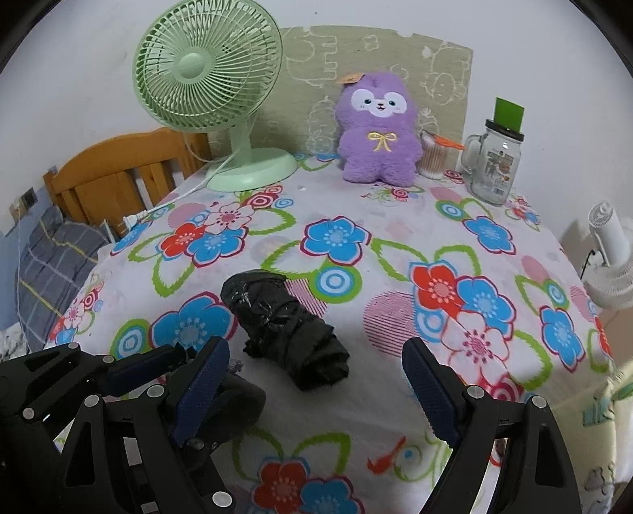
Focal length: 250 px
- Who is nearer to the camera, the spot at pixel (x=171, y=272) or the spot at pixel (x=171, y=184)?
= spot at pixel (x=171, y=272)
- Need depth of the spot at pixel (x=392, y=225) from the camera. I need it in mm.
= 293
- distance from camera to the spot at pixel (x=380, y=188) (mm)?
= 369
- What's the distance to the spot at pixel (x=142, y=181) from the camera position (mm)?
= 585
